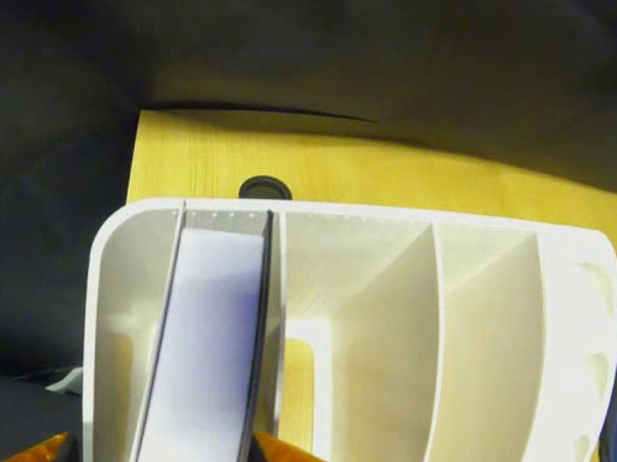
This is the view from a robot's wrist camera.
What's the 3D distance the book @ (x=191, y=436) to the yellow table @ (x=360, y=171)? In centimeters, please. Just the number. 38.6
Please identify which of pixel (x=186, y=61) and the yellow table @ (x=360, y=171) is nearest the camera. pixel (x=186, y=61)
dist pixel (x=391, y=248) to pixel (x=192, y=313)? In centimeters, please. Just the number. 12.7
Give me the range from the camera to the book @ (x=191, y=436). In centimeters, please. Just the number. 10.2
